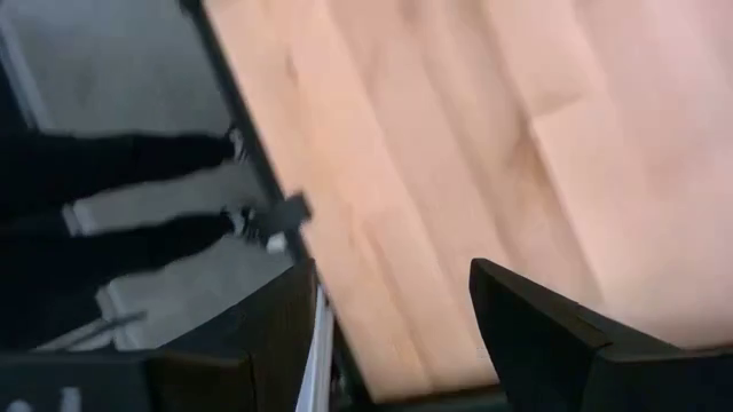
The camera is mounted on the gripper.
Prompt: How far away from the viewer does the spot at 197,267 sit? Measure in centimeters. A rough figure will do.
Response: about 150 cm

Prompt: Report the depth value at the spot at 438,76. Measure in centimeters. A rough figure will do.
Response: about 25 cm

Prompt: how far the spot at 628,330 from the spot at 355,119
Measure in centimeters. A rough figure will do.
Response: about 24 cm

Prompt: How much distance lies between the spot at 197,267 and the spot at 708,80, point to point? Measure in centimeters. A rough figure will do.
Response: about 159 cm

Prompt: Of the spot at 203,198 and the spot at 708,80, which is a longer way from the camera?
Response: the spot at 203,198

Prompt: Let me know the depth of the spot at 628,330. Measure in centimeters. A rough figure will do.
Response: about 6 cm

